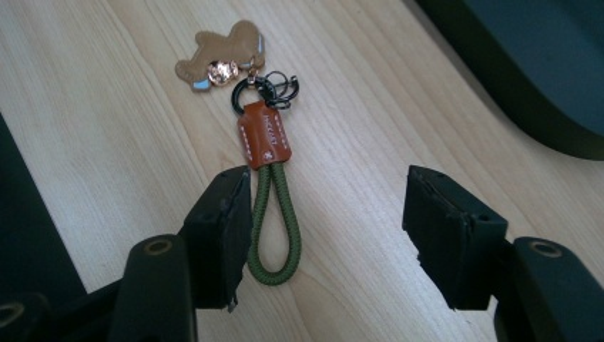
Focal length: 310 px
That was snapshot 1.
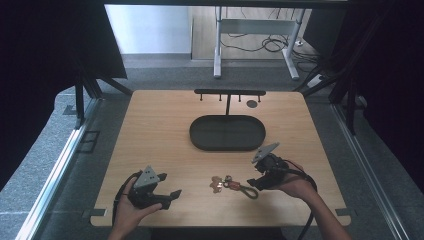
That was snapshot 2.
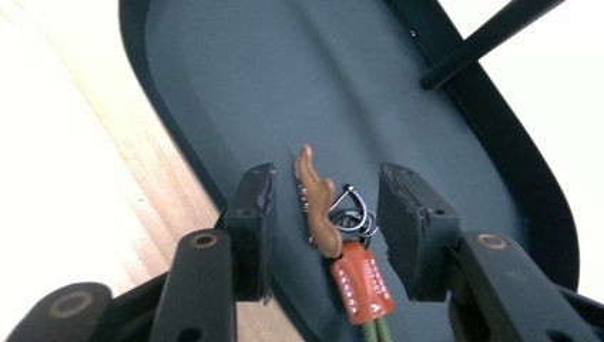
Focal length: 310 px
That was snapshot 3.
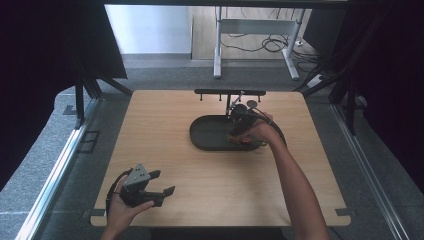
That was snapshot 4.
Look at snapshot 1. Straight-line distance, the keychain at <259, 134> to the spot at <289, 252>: 0.07 m.
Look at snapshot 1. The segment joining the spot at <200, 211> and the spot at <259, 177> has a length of 0.10 m.
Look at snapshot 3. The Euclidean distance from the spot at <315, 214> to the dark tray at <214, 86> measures 0.09 m.
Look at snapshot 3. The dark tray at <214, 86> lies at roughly 0.18 m from the camera.
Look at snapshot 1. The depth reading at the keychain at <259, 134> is 0.18 m.
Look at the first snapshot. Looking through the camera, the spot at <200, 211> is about 0.07 m away.
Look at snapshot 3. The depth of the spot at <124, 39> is 0.17 m.
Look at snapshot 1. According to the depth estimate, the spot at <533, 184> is 0.19 m from the camera.
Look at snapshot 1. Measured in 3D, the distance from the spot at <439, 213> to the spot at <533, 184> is 0.15 m.
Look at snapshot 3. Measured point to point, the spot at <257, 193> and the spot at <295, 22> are 0.14 m apart.
